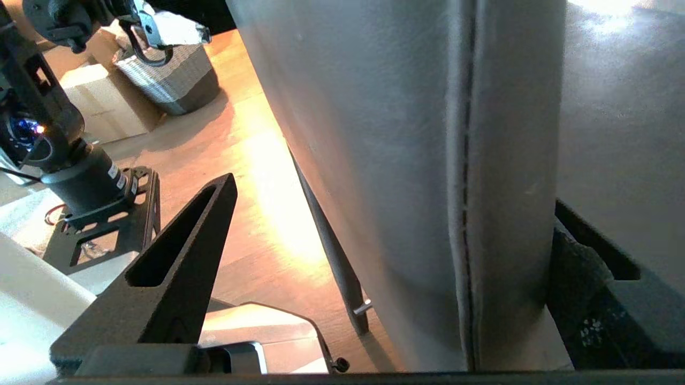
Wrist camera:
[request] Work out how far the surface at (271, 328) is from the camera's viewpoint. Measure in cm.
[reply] 60.3
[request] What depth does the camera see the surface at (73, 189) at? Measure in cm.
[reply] 47.9
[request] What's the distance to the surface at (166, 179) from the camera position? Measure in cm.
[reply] 140.3
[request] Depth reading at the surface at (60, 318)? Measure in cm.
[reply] 27.7
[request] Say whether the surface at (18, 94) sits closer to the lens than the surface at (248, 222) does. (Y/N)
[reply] Y
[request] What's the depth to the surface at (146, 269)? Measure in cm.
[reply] 8.6
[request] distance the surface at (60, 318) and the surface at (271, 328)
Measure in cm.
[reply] 36.8
